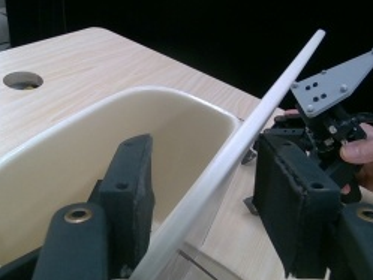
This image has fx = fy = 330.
Input: Estimate the camera's range to the point at (273, 265). Use a full sentence.
Output: The point at (273, 265) is at a depth of 0.300 meters.
Input: Estimate the camera's range to the point at (152, 81). Use a full sentence.
Output: The point at (152, 81) is at a depth of 0.520 meters.
Input: Estimate the camera's range to the point at (360, 69). Use a full sentence.
Output: The point at (360, 69) is at a depth of 0.295 meters.
Input: Estimate the camera's range to the point at (156, 60). Use a full sentence.
Output: The point at (156, 60) is at a depth of 0.583 meters.
Input: Estimate the camera's range to the point at (231, 244). Use a full sentence.
Output: The point at (231, 244) is at a depth of 0.307 meters.
